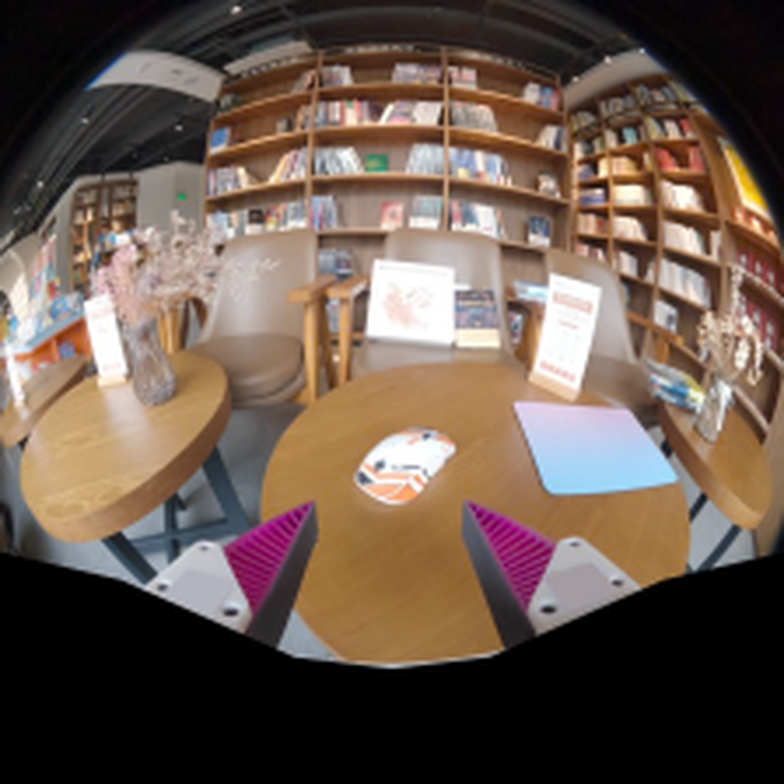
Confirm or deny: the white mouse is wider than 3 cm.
yes
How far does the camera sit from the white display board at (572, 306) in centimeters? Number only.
45.5
